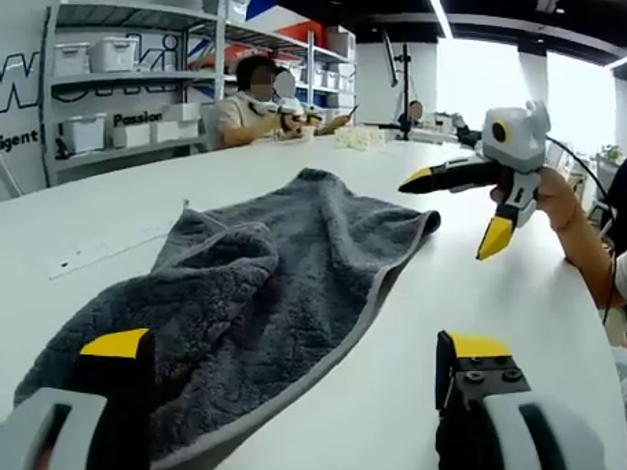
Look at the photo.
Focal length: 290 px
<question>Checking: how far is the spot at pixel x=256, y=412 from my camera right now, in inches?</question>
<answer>6.0</answer>
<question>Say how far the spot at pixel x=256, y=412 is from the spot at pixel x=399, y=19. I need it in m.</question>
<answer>5.882</answer>
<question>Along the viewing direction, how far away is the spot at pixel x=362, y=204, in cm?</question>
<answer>50.6</answer>
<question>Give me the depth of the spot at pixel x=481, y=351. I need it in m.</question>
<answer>0.084</answer>
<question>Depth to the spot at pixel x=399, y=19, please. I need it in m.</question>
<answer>4.104</answer>
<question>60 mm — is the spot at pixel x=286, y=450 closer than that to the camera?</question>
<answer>no</answer>
